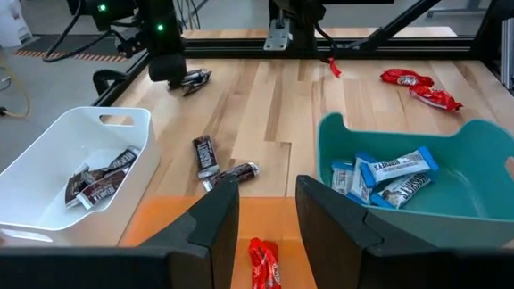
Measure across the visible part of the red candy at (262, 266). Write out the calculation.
True span ≈ 2.6 cm
Opposite edges: (252, 267), (277, 265)
Apparent span = √((277 - 252)² + (267 - 265)²) = 25 px
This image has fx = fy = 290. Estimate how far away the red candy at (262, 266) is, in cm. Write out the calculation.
Depth = focal length × true span / apparent span = 290 × 2.6 / 25 = 30.2 cm
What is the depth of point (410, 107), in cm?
48.6
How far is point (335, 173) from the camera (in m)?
0.38
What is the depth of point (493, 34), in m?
0.54
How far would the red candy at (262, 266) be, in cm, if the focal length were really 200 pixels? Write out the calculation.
Depth = focal length × true span / apparent span = 200 × 2.6 / 25 = 20.8 cm
